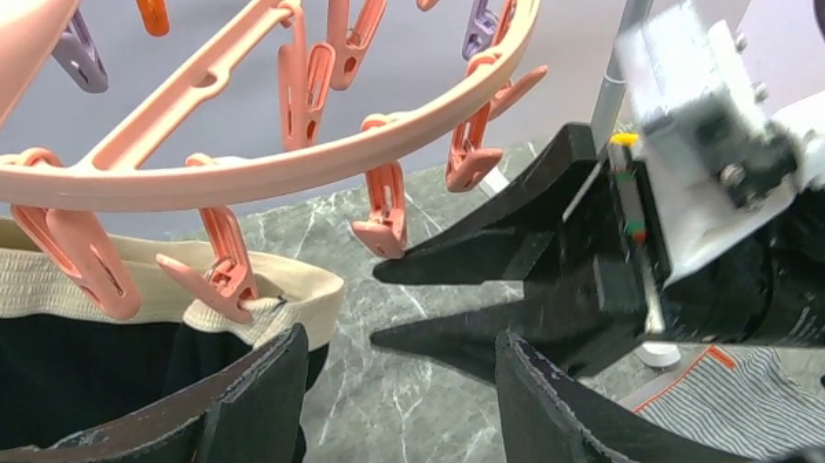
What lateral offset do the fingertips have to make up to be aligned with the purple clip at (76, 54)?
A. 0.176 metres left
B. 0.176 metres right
A.

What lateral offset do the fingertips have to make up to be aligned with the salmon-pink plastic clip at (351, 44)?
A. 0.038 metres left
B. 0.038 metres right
A.

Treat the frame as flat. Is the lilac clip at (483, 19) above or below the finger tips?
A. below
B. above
B.

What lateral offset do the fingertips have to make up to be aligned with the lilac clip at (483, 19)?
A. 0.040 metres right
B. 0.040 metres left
A.

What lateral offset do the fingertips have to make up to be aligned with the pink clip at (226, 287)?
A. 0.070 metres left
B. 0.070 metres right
A.

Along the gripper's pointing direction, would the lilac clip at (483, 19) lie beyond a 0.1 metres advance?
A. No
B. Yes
B.

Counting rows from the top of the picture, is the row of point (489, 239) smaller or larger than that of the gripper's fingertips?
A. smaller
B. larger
A.

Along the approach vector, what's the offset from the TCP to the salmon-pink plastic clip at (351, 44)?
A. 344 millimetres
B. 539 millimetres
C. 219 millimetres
C.

